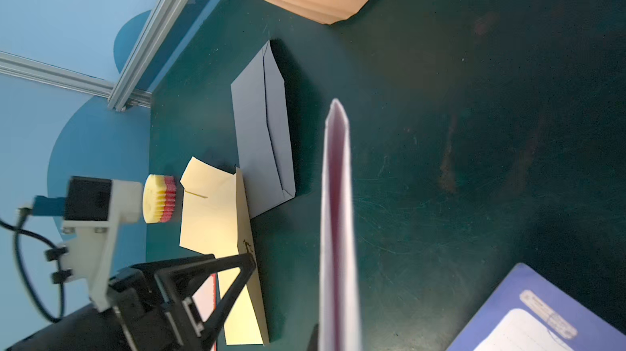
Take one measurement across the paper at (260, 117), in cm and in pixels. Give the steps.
Physical size ≈ 21.3 cm
Edge pixels: (254, 57), (270, 208)
Size in pixels = sqrt((270 - 254)^2 + (208 - 57)^2) = 152 px
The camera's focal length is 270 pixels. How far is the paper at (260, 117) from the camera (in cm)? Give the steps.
Distance = focal length * physical size / size in pixels = 270 * 21.3 / 152 = 37.8 cm
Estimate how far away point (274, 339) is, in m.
0.329
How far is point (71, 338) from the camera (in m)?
0.185
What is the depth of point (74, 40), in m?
0.610
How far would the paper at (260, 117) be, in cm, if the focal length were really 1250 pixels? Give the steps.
Distance = focal length * physical size / size in pixels = 1250 * 21.3 / 152 = 175.2 cm
